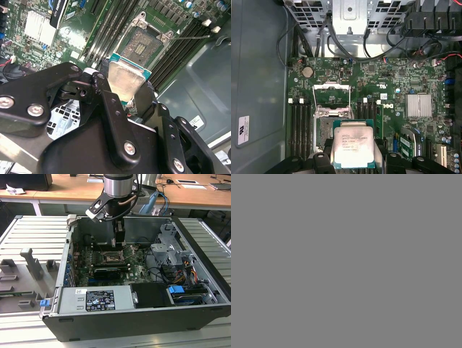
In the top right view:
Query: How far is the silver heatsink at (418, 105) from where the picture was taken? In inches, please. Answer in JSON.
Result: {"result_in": 10.2}
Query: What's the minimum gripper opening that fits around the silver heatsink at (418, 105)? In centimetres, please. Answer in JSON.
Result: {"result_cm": 4.6}
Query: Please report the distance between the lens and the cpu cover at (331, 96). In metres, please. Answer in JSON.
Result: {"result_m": 0.274}
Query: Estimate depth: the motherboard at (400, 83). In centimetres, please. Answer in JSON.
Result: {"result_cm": 27.4}
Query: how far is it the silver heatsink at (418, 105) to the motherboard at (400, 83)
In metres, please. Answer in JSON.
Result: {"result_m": 0.050}
